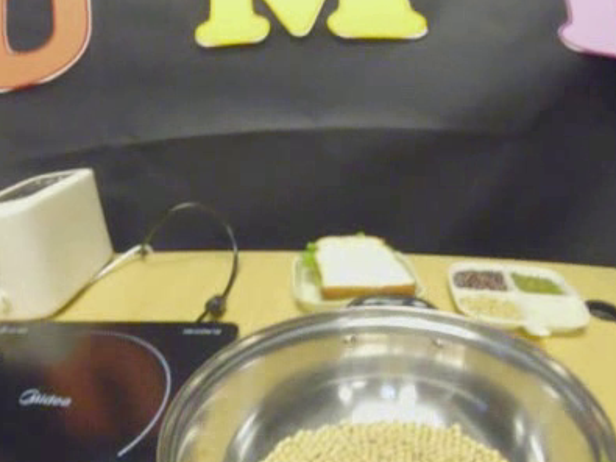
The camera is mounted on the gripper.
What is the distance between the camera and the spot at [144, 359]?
around 0.381 metres

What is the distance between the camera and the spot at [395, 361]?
around 0.372 metres

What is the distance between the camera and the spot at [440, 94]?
around 0.770 metres

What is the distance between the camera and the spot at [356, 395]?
around 0.357 metres

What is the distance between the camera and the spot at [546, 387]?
around 0.313 metres

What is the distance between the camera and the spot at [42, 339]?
around 0.414 metres

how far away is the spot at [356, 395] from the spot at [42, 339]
around 0.294 metres

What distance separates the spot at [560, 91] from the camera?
around 0.743 metres

